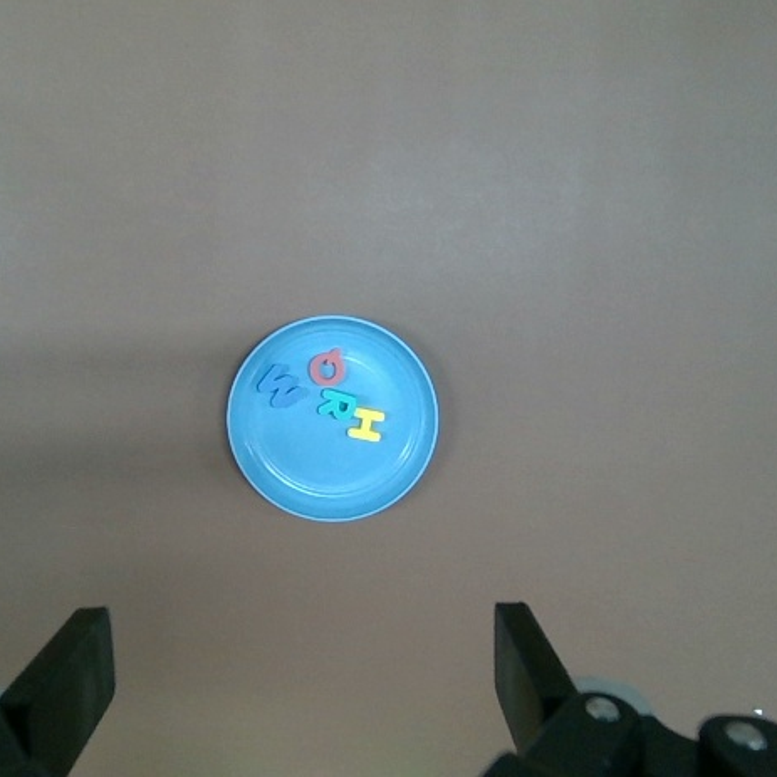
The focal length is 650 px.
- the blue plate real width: 7.7 inches
